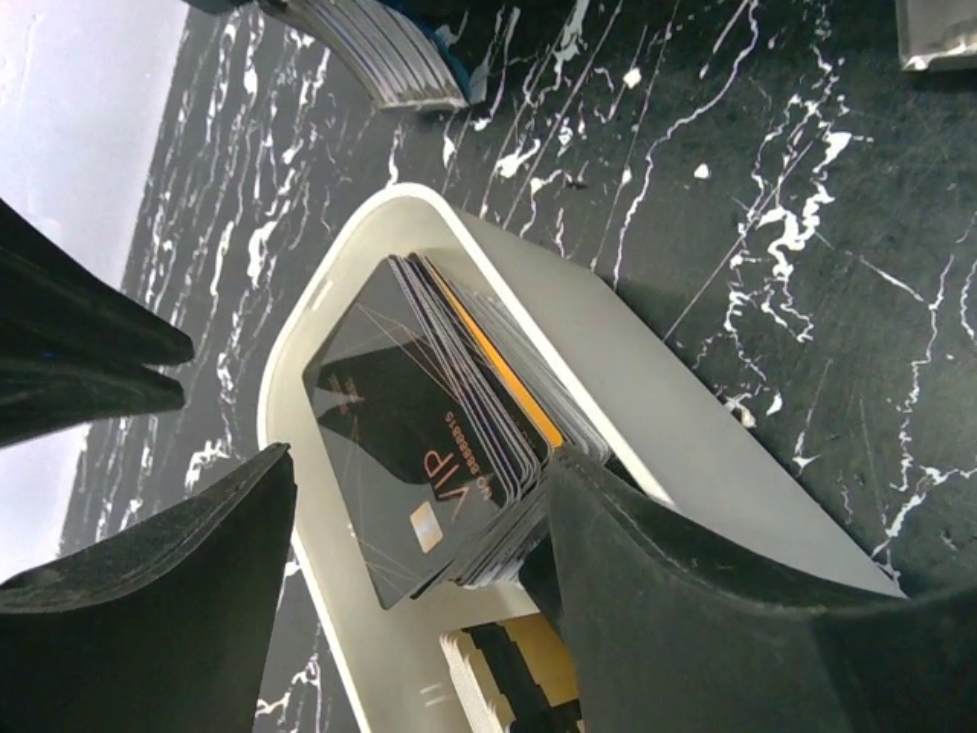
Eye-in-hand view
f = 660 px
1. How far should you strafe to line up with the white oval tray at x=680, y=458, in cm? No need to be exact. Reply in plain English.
Laterally, the white oval tray at x=680, y=458 lies away from the gripper tips by 5 centimetres to the right.
